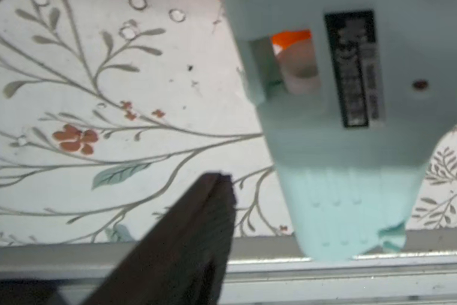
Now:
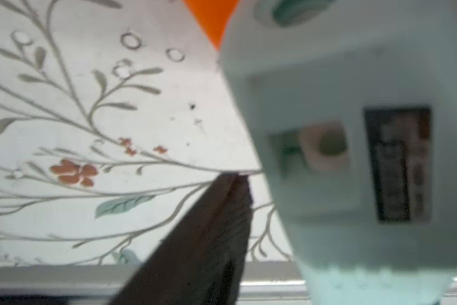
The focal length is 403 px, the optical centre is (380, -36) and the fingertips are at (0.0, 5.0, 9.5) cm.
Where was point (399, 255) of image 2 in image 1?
[363, 157]
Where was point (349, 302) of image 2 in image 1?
[327, 226]
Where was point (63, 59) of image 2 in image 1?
[75, 20]
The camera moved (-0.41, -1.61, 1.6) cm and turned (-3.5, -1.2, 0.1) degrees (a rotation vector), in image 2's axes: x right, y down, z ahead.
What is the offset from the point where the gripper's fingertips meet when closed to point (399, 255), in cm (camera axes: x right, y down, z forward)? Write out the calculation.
In image 1: (363, 157)
Lens distortion: small
Corrected for the turn = (363, 157) rotated by (3.5, 1.2, -0.1) degrees = (372, 127)
Parallax in y = 127 - 255 = -128 px
Pixels from centre = 127 - (-36) = 163 px
Depth = (focal length · move down - pixels from centre · move ahead) / parallax = (403 · (-1.61) - 163 · 1.6) / (-128) = (-648.83 - 260.8) / (-128) = -909.63 / (-128) = 7.1 cm
Right of the camera ≈ 0.3 cm
Down from the camera ≈ 4.8 cm
Offset = (right, down, depth) - fingertips = (0.3, 4.8, 7.1) - (0.0, 5.0, 9.5) = (0.3, -0.2, -2.4) cm
If I closed now, would that point be between the fingertips? maybe
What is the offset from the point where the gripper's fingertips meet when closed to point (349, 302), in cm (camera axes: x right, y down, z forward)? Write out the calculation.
In image 1: (327, 226)
Lens distortion: small
Corrected for the turn = (327, 226) rotated by (3.5, 1.2, -0.1) degrees = (338, 192)
Parallax in y = 192 - 302 = -110 px
Pixels from centre = 192 - (-36) = 228 px
Depth = (focal length · move down - pixels from centre · move ahead) / parallax = (403 · (-1.61) - 228 · 1.6) / (-110) = (-648.83 - 364.8) / (-110) = -1013.63 / (-110) = 9.2 cm
Right of the camera ≈ -0.7 cm
Down from the camera ≈ 7.2 cm
Offset = (right, down, depth) - fingertips = (-0.7, 7.2, 9.2) - (0.0, 5.0, 9.5) = (-0.7, 2.2, -0.3) cm
If I closed now, would that point be between the fingertips? maybe
